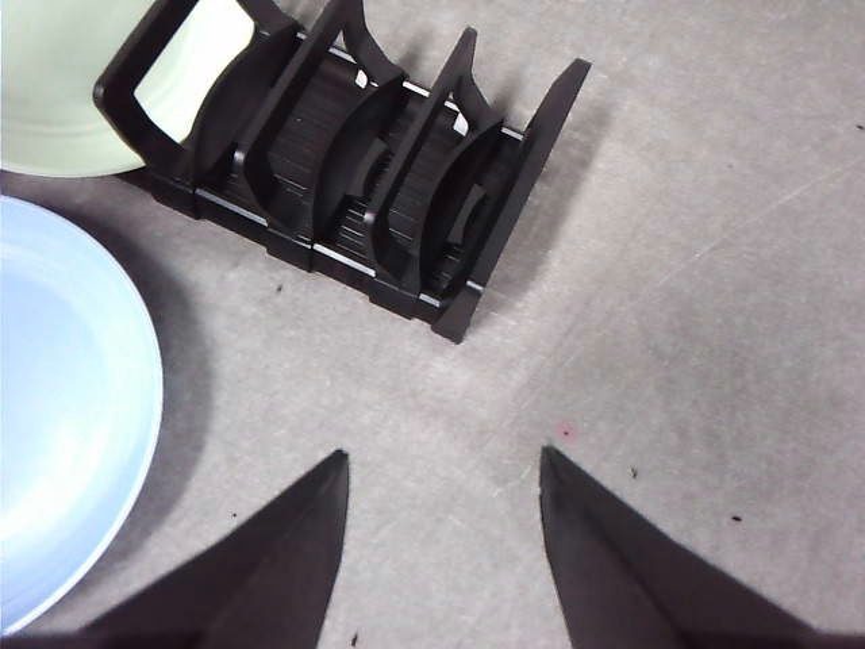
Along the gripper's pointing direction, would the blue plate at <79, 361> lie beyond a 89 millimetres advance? Yes
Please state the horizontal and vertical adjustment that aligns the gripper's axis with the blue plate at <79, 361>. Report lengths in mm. Left by 168 millimetres / down by 47 millimetres
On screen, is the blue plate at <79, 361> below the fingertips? No
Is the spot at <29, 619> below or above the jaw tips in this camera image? Below
